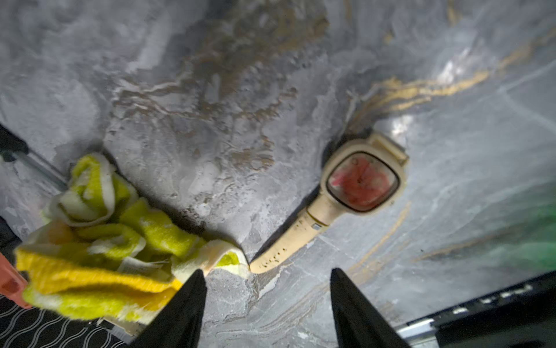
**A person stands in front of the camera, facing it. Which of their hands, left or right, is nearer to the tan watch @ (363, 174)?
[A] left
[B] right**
A

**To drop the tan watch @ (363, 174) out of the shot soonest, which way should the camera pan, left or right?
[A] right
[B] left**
B

